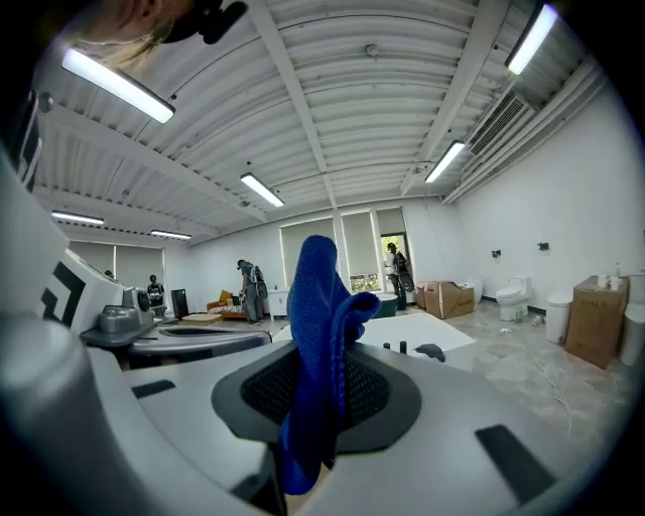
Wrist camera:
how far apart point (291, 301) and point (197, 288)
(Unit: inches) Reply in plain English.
From point (291, 301) to point (197, 288) it is 232 inches.
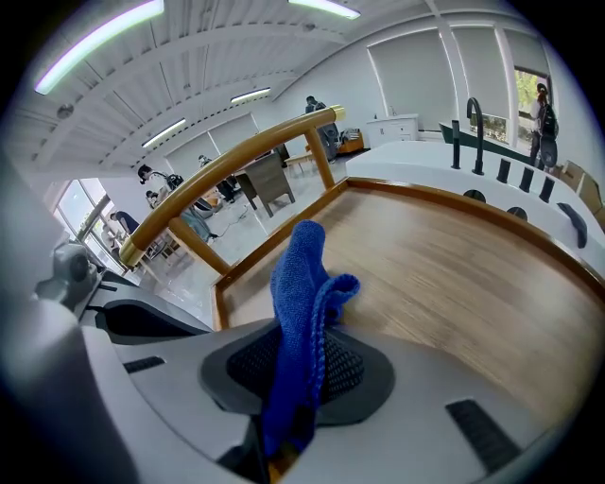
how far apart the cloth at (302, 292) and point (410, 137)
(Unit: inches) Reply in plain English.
From the cloth at (302, 292) to point (410, 137) it is 132 inches.
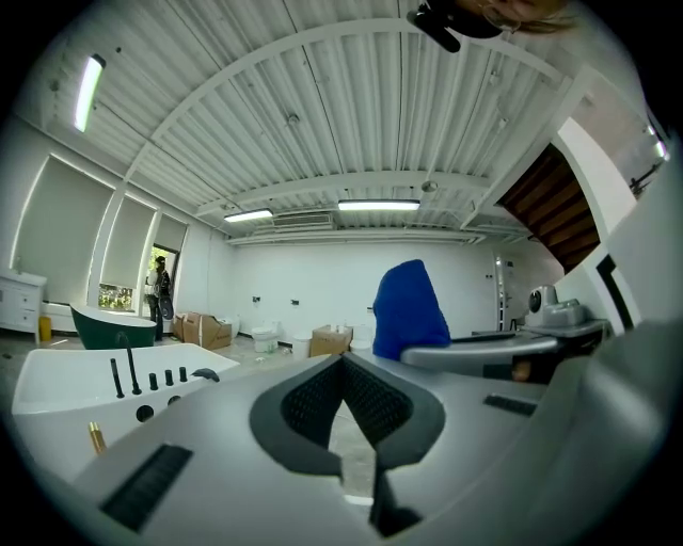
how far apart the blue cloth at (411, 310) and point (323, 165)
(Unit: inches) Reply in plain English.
From the blue cloth at (411, 310) to point (323, 165) it is 92 inches.
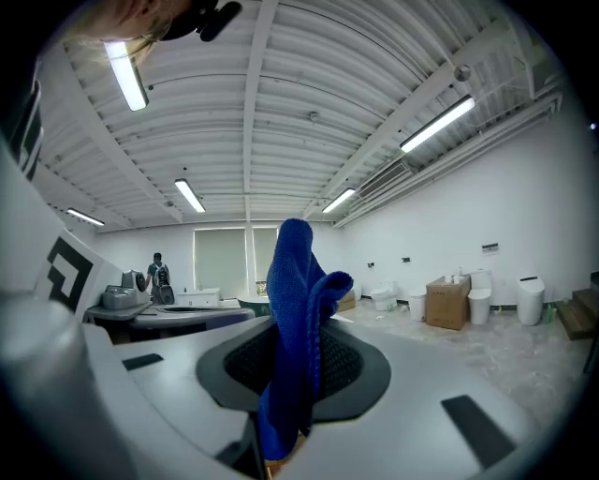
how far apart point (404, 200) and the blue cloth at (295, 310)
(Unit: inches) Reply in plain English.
From point (404, 200) to the blue cloth at (295, 310) it is 143 inches.
